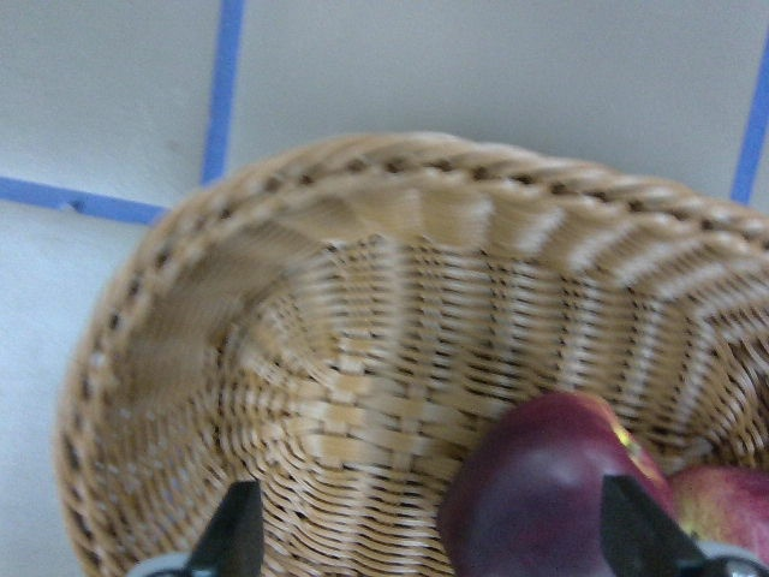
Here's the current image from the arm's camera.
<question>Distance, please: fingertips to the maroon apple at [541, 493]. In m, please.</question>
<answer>0.058 m</answer>
